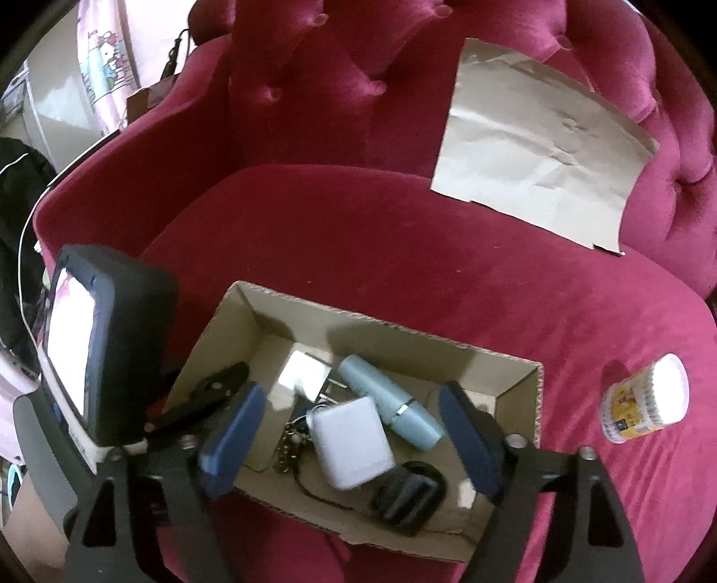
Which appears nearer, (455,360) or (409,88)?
(455,360)

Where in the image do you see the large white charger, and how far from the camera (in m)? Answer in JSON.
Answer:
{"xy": [352, 442], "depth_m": 0.142}

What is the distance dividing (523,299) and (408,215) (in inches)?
6.30

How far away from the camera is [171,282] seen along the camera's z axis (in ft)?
0.251

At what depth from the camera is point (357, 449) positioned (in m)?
0.141

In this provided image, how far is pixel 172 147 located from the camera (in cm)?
32.0

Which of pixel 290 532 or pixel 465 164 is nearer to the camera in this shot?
pixel 290 532

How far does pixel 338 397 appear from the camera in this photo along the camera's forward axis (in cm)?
19.6

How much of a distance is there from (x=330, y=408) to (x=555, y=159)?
0.397 m

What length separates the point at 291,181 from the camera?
0.378m

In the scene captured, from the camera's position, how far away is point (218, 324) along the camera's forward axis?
17.1cm

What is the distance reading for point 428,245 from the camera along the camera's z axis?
27.4 cm

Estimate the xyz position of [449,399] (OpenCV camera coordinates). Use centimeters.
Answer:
(3.7, 3.4, 9.7)

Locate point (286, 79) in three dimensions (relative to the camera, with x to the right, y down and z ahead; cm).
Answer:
(-10.9, -37.9, 32.1)

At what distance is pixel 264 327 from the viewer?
22.3cm

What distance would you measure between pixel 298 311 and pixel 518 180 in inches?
12.87

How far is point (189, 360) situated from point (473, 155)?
0.379 m

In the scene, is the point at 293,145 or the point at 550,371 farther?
the point at 293,145
